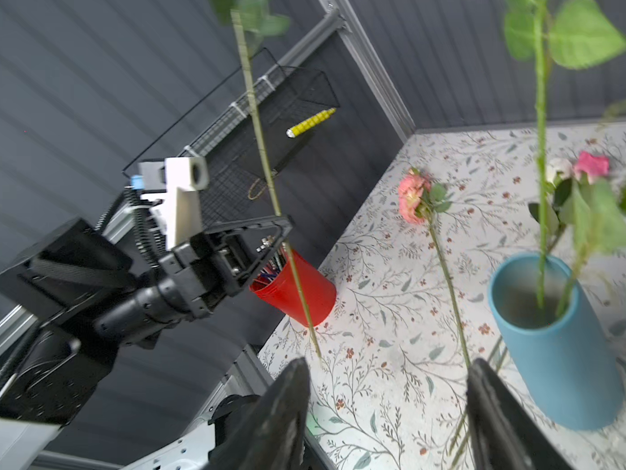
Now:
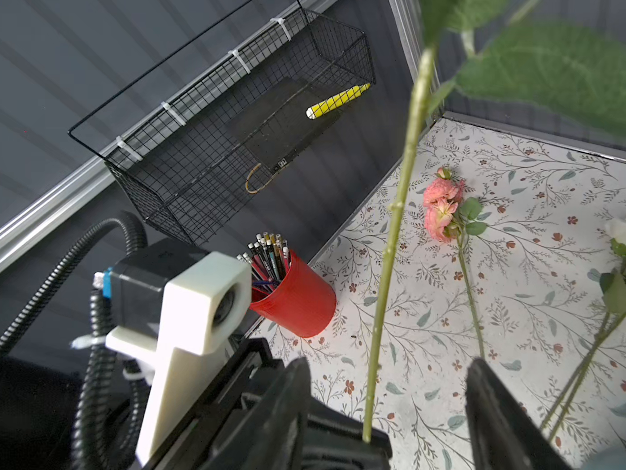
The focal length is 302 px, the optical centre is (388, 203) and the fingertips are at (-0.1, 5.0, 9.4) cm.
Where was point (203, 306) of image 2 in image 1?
[186, 165]
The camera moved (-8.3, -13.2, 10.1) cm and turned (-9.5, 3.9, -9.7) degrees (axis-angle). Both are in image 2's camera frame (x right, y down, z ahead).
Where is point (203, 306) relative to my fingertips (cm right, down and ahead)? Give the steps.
Match in image 1: (186, 165)
Lens distortion: small
Without the rotation = (186, 165) rotated by (9.5, -3.9, 9.7) degrees = (159, 70)
Disparity in y = 70 - 306 = -236 px
Pixels from centre = 70 - 203 = -133 px
Depth = (focal length * move down - pixels from centre * move ahead) / disparity = (302 * (-13.2) - (-133) * 10.1) / (-236) = (-3986.4 - (-1343.3)) / (-236) = -2643.1 / (-236) = 11.2 cm
Right of the camera ≈ -6.8 cm
Down from the camera ≈ 3.6 cm
Offset = (right, down, depth) - fingertips = (-6.8, 3.6, 11.2) - (-0.1, 5.0, 9.4) = (-6.7, -1.4, 1.8) cm
Between the fingers? no
